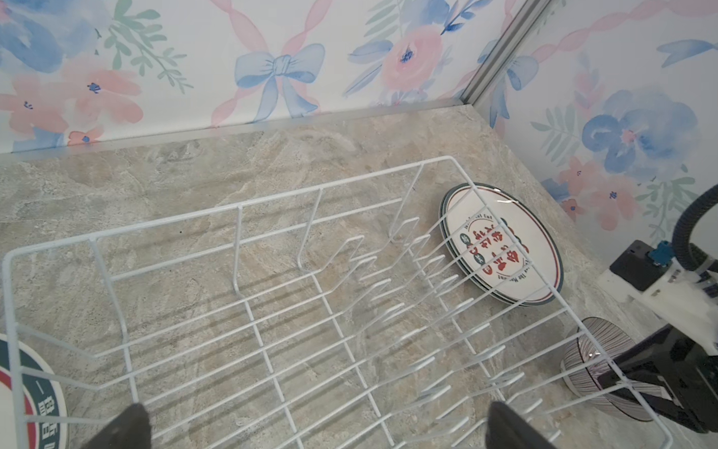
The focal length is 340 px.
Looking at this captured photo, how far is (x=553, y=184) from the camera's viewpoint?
0.77m

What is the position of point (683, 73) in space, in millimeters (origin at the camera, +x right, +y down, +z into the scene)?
(489, -217, 592)

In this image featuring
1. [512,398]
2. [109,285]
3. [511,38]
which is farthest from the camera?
[511,38]

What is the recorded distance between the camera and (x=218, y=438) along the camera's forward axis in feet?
0.94

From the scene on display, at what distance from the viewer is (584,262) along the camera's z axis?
64.2 cm

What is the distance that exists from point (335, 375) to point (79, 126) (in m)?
0.41

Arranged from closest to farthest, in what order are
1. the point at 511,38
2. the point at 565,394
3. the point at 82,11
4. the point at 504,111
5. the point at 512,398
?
the point at 82,11 < the point at 512,398 < the point at 565,394 < the point at 511,38 < the point at 504,111

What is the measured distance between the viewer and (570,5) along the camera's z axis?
0.68 meters

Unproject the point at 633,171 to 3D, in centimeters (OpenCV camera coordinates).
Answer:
(47.3, -8.7, 66.6)

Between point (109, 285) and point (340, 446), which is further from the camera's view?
point (340, 446)

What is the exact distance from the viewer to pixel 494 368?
1.471 ft

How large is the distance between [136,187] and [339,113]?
356 mm

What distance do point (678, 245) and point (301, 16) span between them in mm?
456

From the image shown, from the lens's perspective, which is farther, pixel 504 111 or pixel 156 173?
pixel 504 111

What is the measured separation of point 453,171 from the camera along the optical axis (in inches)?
25.17

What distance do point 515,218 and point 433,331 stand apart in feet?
0.87

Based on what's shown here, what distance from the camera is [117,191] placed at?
363 millimetres

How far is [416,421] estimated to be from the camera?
0.37 meters

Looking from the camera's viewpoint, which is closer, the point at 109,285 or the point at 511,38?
the point at 109,285

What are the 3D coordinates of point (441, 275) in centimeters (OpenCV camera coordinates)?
(11.1, 6.7, 49.5)

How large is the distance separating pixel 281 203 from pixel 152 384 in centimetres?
24.1

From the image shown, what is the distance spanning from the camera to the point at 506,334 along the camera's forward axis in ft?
1.60

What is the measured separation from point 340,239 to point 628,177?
552mm
